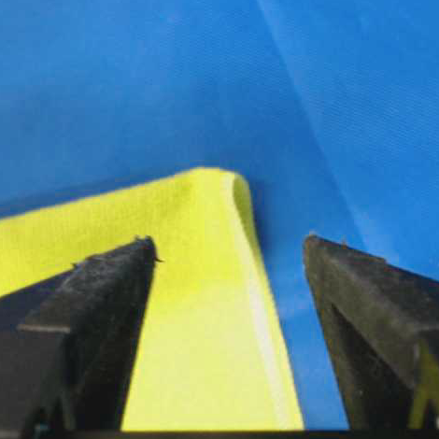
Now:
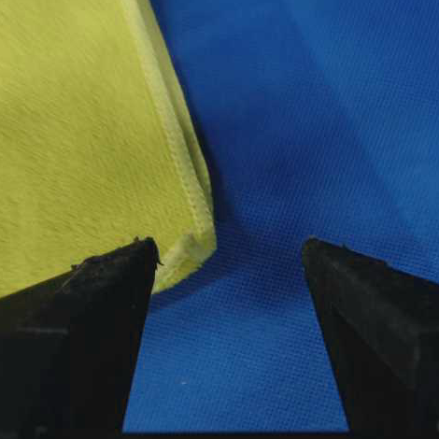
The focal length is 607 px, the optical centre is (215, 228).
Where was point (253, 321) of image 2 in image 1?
out of view
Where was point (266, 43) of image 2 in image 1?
hidden
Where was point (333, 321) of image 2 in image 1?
on the gripper
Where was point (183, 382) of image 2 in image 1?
out of view
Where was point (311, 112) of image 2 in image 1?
hidden
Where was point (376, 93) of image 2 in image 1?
hidden
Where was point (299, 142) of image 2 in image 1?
hidden
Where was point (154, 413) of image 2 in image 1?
out of view
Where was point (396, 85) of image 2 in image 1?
out of view
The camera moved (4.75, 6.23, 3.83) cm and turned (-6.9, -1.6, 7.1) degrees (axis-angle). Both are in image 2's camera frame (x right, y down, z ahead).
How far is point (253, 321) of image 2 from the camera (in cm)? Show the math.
Same point in image 1: out of view, so can't triangulate
Depth by eye ≈ 21.4 cm
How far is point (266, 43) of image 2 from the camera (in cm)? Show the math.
Same point in image 1: hidden, so can't triangulate
Depth by eye ≈ 22.1 cm
